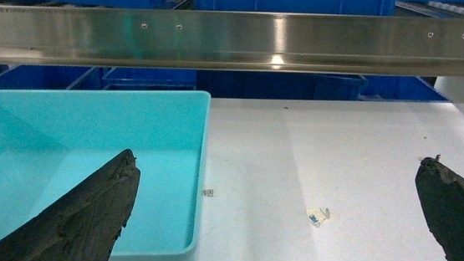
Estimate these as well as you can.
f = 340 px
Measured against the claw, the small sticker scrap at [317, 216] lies right.
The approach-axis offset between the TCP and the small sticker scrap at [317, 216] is 20 centimetres.
